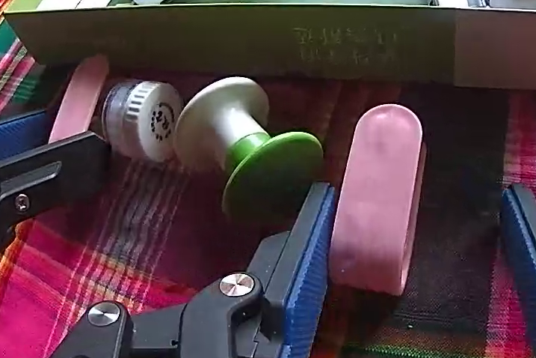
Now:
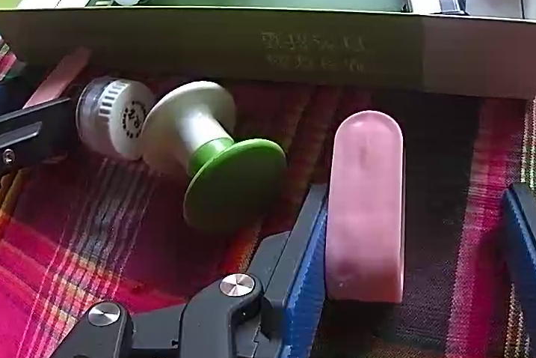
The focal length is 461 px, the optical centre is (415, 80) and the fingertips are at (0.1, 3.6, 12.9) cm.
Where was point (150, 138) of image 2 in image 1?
[183, 136]
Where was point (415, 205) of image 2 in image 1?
[449, 195]
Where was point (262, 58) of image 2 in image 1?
[293, 54]
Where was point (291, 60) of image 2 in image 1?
[323, 54]
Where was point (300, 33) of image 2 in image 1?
[332, 27]
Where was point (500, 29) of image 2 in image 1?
[528, 21]
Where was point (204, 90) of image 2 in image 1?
[237, 86]
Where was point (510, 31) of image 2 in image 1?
out of view
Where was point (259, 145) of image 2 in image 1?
[297, 138]
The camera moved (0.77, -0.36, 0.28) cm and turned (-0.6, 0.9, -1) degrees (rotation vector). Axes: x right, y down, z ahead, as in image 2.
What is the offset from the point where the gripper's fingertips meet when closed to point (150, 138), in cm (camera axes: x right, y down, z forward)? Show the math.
Same point in image 1: (183, 136)
Lens distortion: too large to triangulate
Estimated depth: about 11.3 cm
Right of the camera: about -7.4 cm
Down from the camera: about 1.6 cm
From the fingertips = (right, down, depth) - fingertips = (-7.4, 1.6, 11.3) - (0.1, 3.6, 12.9) = (-7.5, -2.0, -1.6) cm
Between the fingers? no
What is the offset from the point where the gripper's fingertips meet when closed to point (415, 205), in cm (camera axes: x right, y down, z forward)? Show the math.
Same point in image 1: (449, 195)
Lens distortion: small
Without the rotation = (449, 195) rotated by (0.6, -0.9, 1) degrees = (440, 190)
Parallax in x = 440 - 415 = 25 px
Pixels from centre = 440 - 415 = 25 px
Depth = (focal length * move right - pixels from centre * move ahead) / parallax = (461 * 0.77 - 25 * 0.28) / 25 = (354.97 - 7) / 25 = 347.97 / 25 = 13.9 cm
Right of the camera = (x - centre x) * depth / focal length = (415 - 415) * 13.9 / 461 = 0.0 cm
Down from the camera = (y - centre y) * depth / focal length = (205 - 80) * 13.9 / 461 = 3.8 cm
From the fingertips = (right, down, depth) - fingertips = (0.0, 3.8, 13.9) - (0.1, 3.6, 12.9) = (-0.1, 0.2, 1.0) cm
Between the fingers? maybe
